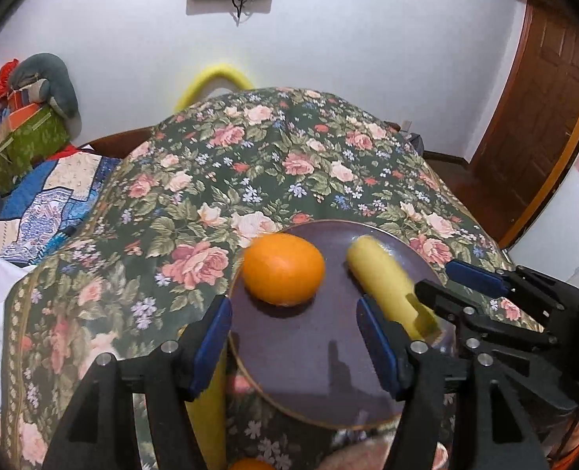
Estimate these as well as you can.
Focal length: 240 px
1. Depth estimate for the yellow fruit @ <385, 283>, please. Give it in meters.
approximately 0.176 m
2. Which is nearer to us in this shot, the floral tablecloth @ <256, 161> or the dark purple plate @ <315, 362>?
the dark purple plate
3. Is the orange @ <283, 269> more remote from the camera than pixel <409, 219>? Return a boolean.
false
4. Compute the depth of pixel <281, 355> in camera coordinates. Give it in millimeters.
approximately 160 mm
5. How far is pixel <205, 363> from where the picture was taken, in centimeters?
approximately 7.3 cm
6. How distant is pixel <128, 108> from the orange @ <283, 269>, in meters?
approximately 1.420 m
